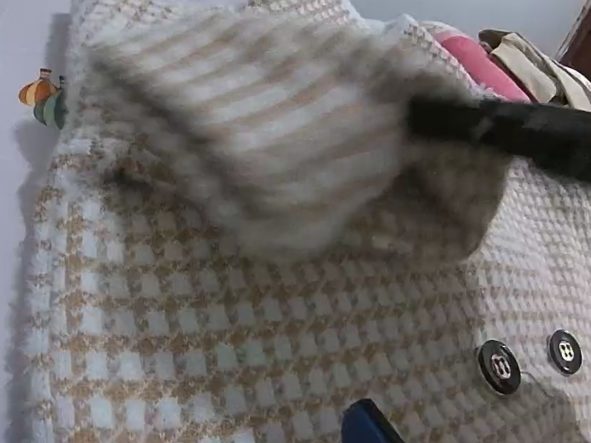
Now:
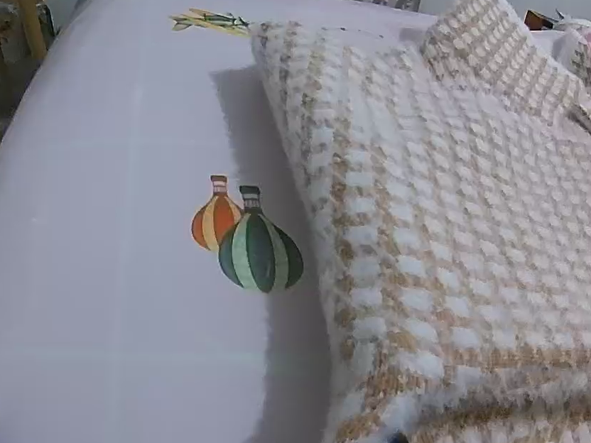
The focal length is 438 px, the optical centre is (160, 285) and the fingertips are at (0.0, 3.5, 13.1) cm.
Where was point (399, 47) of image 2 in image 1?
[217, 8]
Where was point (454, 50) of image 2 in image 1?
[269, 11]
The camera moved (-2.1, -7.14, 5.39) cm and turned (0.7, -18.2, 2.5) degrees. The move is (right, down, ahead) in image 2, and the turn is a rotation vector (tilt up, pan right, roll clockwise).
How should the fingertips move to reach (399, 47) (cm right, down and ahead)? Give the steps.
Match in image 1: (217, 8)
Lens distortion: too large to triangulate
Estimated depth: about 20.4 cm
Right of the camera: about 14.3 cm
Down from the camera: about -14.2 cm
Offset = (right, down, depth) - fingertips = (14.3, -14.2, 20.4) - (0.0, 3.5, 13.1) = (14.3, -17.7, 7.3) cm
Between the fingers? no
